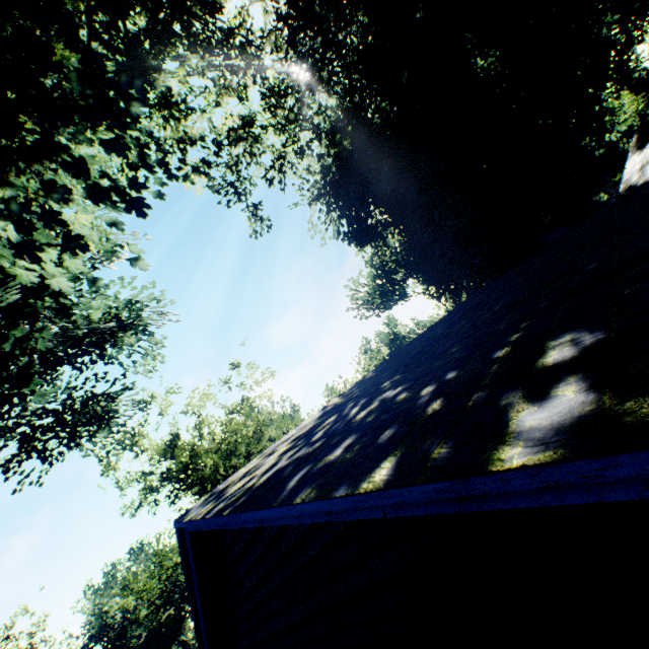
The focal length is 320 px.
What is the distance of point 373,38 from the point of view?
11.2 meters

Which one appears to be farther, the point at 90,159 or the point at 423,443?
the point at 90,159

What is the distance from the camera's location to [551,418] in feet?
4.08

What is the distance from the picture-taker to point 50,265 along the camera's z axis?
18.9 feet

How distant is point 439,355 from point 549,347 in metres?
2.21

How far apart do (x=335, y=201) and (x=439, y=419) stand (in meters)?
14.9

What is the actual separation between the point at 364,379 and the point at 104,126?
8047 millimetres

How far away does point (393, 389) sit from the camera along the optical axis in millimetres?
3844

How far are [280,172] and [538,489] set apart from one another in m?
9.21

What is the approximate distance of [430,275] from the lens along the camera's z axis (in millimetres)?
16359

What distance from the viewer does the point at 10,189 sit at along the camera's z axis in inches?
204

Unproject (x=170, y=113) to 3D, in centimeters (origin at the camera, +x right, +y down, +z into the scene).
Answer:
(-331, -456, 700)

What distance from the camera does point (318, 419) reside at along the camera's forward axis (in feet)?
18.1

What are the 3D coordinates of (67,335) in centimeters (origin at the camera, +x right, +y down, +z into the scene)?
(-1522, 63, 1922)

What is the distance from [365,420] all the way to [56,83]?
587 centimetres

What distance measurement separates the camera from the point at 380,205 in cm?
1662

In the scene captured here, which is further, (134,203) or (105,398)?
(105,398)

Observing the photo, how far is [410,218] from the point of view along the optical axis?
51.8ft

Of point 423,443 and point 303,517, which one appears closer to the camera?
point 423,443

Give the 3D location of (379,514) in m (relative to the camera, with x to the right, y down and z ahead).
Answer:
(0.30, 1.03, 1.76)

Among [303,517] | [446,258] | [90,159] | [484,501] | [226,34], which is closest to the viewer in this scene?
[484,501]

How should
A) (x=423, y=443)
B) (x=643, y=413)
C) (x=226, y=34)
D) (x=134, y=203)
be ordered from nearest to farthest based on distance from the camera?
(x=643, y=413)
(x=423, y=443)
(x=134, y=203)
(x=226, y=34)

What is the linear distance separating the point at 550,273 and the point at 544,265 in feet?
7.40
